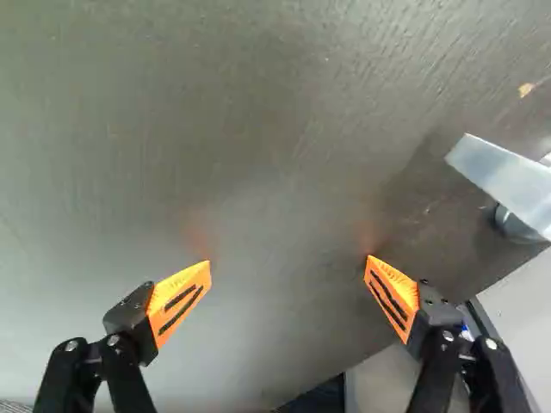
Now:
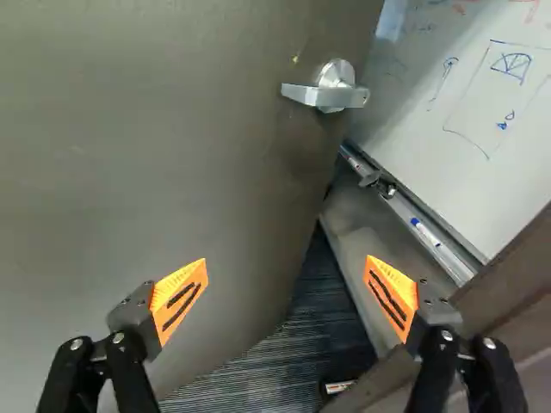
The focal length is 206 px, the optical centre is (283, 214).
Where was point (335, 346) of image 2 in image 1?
out of view
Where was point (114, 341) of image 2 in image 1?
on the gripper
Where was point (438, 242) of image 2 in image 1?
hidden
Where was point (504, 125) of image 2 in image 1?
out of view
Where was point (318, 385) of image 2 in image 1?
out of view
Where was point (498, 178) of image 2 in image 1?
out of view
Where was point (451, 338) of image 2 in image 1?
on the gripper
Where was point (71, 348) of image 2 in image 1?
on the gripper
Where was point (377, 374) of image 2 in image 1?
out of view
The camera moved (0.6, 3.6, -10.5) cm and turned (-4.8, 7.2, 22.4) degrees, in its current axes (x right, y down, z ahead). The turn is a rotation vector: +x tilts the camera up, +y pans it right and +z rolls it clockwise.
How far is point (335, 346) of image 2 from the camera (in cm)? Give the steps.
Same point in image 1: out of view, so can't triangulate
Estimated depth ≈ 95.0 cm
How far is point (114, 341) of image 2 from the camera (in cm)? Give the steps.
Same point in image 1: it moves with the camera, so can't triangulate
Estimated depth ≈ 9.9 cm
